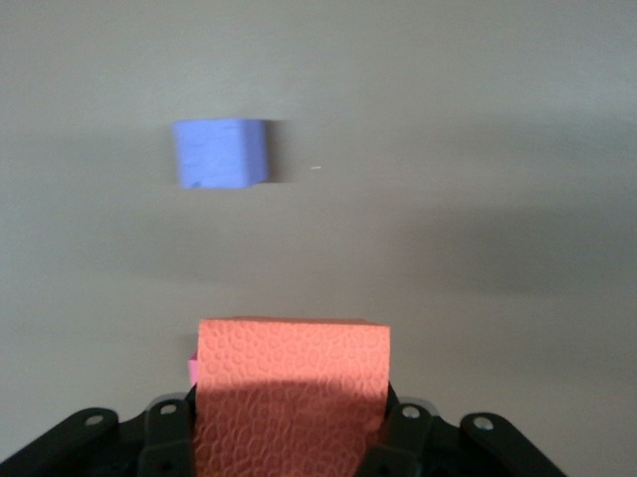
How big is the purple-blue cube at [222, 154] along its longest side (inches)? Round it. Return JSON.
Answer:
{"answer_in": 3}
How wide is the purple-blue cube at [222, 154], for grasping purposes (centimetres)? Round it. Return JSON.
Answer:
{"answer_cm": 6}
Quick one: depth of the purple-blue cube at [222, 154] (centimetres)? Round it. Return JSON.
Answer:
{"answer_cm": 33}
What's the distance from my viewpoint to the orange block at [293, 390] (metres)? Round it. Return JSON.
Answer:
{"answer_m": 0.11}
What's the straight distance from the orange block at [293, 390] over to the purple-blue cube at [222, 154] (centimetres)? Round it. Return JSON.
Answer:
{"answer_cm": 26}
